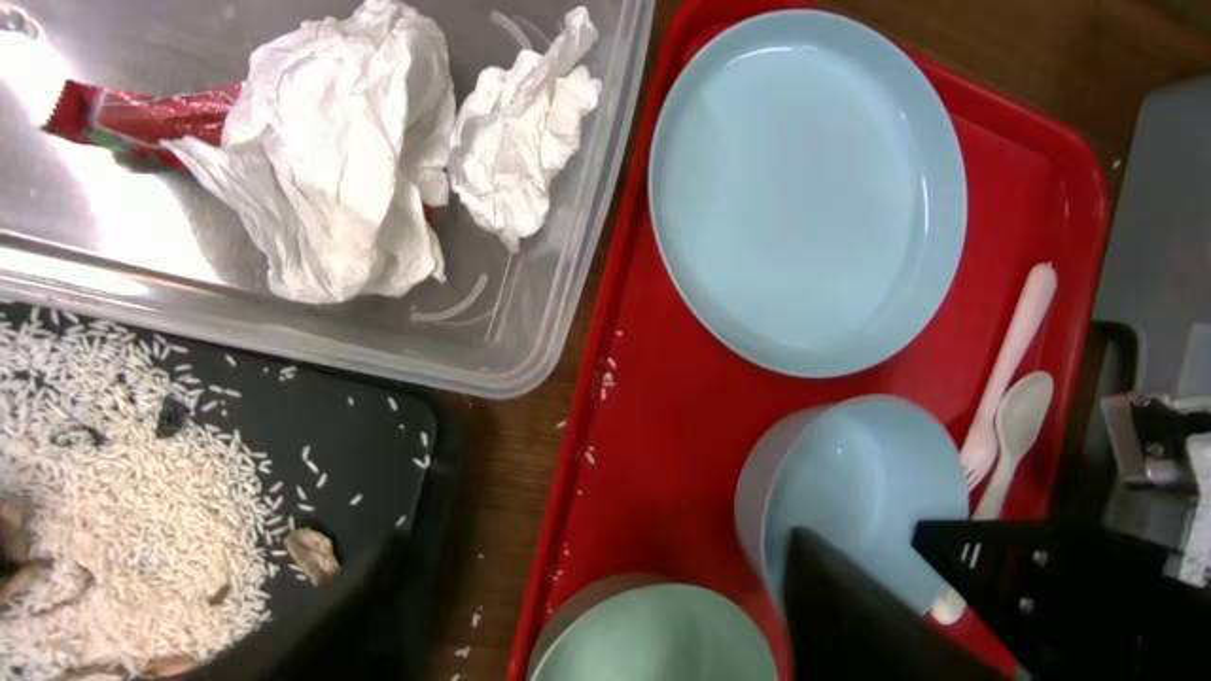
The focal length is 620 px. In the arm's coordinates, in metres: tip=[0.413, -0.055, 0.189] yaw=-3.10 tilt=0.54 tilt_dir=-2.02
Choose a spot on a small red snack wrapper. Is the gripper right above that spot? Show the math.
Small red snack wrapper: pixel (116, 120)
Spot straight below the gripper: (489, 419)
Gap right in the image ≈ -0.139 m
Gap up in the image ≈ 0.116 m
Image right, in the arm's axes = (cos(yaw), sin(yaw)) = (cos(-3.10), sin(-3.10)) = (-0.999, -0.042)
Image up, in the arm's axes = (-sin(yaw), cos(yaw)) = (0.042, -0.999)
Move = gap right × image right + gap up × image up = -0.139 × (-0.999, -0.042) + 0.116 × (0.042, -0.999) = (0.144, -0.110) m
Goal = tip + move = (0.413, -0.055) + (0.144, -0.110) = (0.557, -0.165) m
Length of the move = √(0.144² + (-0.110)²) = 0.181 m
Lined up (within 0.02 m)? 0.181 ≥ 0.02, so no
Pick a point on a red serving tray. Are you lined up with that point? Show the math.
Red serving tray: pixel (670, 428)
Spot straight below the gripper: (489, 419)
Gap right in the image ≈ 0.090 m
Gap up in the image ≈ -0.007 m
Image right, in the arm's axes = (cos(yaw), sin(yaw)) = (cos(-3.10), sin(-3.10)) = (-0.999, -0.042)
Image up, in the arm's axes = (-sin(yaw), cos(yaw)) = (0.042, -0.999)
Move = gap right × image right + gap up × image up = 0.090 × (-0.999, -0.042) + (-0.007) × (0.042, -0.999) = (-0.090, 0.003) m
Goal = tip + move = (0.413, -0.055) + (-0.090, 0.003) = (0.323, -0.052) m
Length of the move = √((-0.090)² + 0.003²) = 0.090 m
Lined up (within 0.02 m)? 0.090 ≥ 0.02, so no
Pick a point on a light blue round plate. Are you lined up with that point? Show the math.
Light blue round plate: pixel (808, 182)
Spot straight below the gripper: (489, 419)
Gap right in the image ≈ 0.166 m
Gap up in the image ≈ 0.122 m
Image right, in the arm's axes = (cos(yaw), sin(yaw)) = (cos(-3.10), sin(-3.10)) = (-0.999, -0.042)
Image up, in the arm's axes = (-sin(yaw), cos(yaw)) = (0.042, -0.999)
Move = gap right × image right + gap up × image up = 0.166 × (-0.999, -0.042) + 0.122 × (0.042, -0.999) = (-0.161, -0.129) m
Goal = tip + move = (0.413, -0.055) + (-0.161, -0.129) = (0.252, -0.184) m
Length of the move = √((-0.161)² + (-0.129)²) = 0.206 m
Lined up (within 0.02 m)? 0.206 ≥ 0.02, so no
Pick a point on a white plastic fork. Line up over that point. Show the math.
White plastic fork: pixel (977, 454)
Spot straight below the gripper: (489, 419)
Gap right in the image ≈ 0.276 m
Gap up in the image ≈ -0.027 m
Image right, in the arm's axes = (cos(yaw), sin(yaw)) = (cos(-3.10), sin(-3.10)) = (-0.999, -0.042)
Image up, in the arm's axes = (-sin(yaw), cos(yaw)) = (0.042, -0.999)
Move = gap right × image right + gap up × image up = 0.276 × (-0.999, -0.042) + (-0.027) × (0.042, -0.999) = (-0.277, 0.015) m
Goal = tip + move = (0.413, -0.055) + (-0.277, 0.015) = (0.136, -0.040) m
Length of the move = √((-0.277)² + 0.015²) = 0.277 m
Lined up to begin with (within 0.02 m)? 0.277 ≥ 0.02, so no
